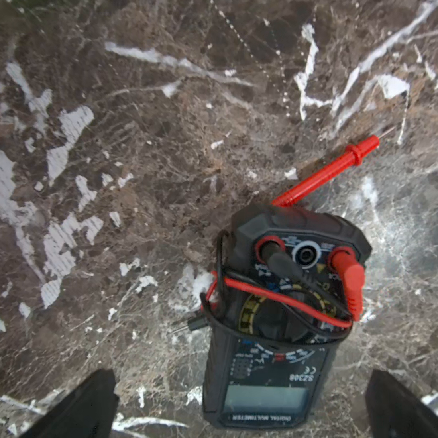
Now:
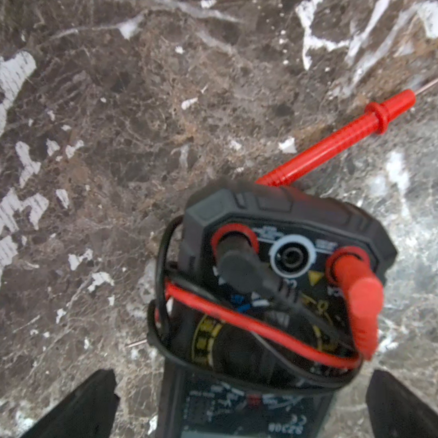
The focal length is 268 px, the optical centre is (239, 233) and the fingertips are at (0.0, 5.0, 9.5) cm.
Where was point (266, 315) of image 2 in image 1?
[289, 294]
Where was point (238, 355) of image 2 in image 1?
[270, 325]
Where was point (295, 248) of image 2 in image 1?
[308, 249]
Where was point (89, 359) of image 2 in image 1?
[136, 347]
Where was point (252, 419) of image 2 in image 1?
[278, 372]
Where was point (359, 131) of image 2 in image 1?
[342, 164]
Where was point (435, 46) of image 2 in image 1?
[391, 104]
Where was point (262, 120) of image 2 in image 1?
[272, 156]
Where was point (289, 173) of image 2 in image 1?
[295, 195]
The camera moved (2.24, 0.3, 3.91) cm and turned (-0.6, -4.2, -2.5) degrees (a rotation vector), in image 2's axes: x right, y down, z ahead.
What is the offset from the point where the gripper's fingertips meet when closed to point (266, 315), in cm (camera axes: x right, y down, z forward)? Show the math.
Match in image 1: (289, 294)
Lens distortion: small
Corrected for the turn = (289, 294) rotated by (0.6, 4.2, 2.5) degrees = (307, 295)
Disparity in x = 307 − 266 = 41 px
Pixels from centre = 307 − 239 = 68 px
Depth = (focal length × move right − pixels from centre × move ahead) / disparity = (268 × 2.24 − 68 × 3.91) / 41 = (600.32 − 265.88) / 41 = 334.44 / 41 = 8.2 cm
Right of the camera ≈ 0.8 cm
Down from the camera ≈ 2.3 cm
From the fingertips = (right, down, depth) − fingertips = (0.8, 2.3, 8.2) − (0.0, 5.0, 9.5) = (0.8, -2.7, -1.3) cm
Is that point where the fingertips would close? no
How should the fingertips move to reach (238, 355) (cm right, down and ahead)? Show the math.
Match in image 1: (270, 325)
Lens distortion: small
Corrected for the turn = (270, 325) rotated by (0.6, 4.2, 2.5) degrees = (286, 325)
Disparity in x = 286 − 238 = 48 px
Pixels from centre = 286 − 239 = 47 px
Depth = (focal length × move right − pixels from centre × move ahead) / disparity = (268 × 2.24 − 47 × 3.91) / 48 = (600.32 − 183.77) / 48 = 416.55 / 48 = 8.7 cm
Right of the camera ≈ 0.0 cm
Down from the camera ≈ 3.7 cm
From the fingertips = (right, down, depth) − fingertips = (0.0, 3.7, 8.7) − (0.0, 5.0, 9.5) = (0.0, -1.3, -0.8) cm
Is that point where the fingertips would close? maybe
